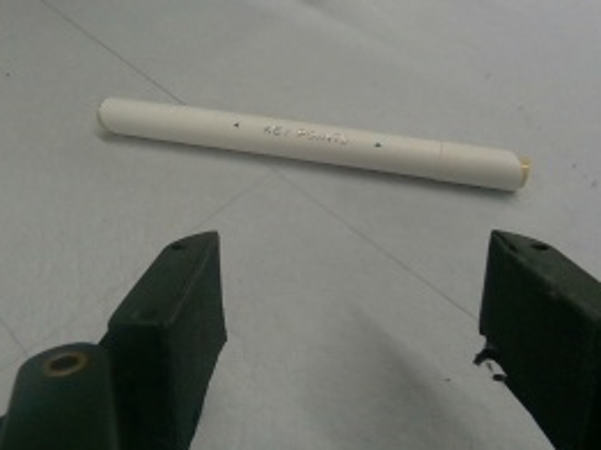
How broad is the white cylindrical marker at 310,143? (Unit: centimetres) 1.2
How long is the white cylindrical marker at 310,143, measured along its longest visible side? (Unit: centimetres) 14.6
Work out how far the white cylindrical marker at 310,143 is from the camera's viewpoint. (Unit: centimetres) 16.5
